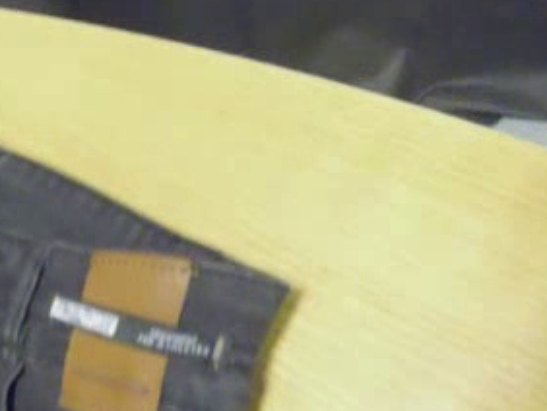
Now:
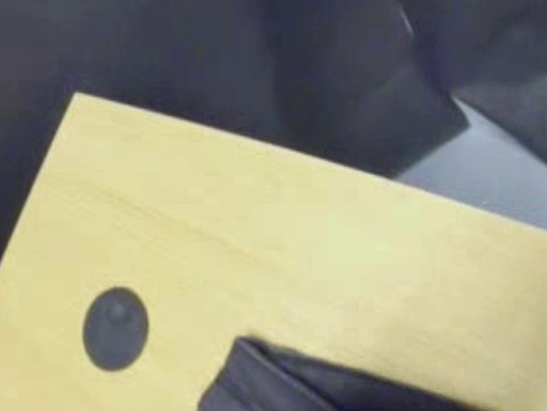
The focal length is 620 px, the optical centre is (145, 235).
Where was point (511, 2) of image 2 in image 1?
[335, 2]
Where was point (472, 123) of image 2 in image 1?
hidden
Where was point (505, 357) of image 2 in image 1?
[19, 107]
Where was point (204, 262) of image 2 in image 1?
out of view
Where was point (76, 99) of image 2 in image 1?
out of view
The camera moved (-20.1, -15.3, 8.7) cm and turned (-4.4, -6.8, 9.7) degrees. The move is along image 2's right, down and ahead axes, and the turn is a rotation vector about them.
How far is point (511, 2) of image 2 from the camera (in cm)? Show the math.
Match in image 1: (335, 2)
Lens distortion: too large to triangulate
Depth ≈ 71.0 cm
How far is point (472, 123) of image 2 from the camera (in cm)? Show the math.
Match in image 1: hidden, so can't triangulate
Depth ≈ 102.8 cm
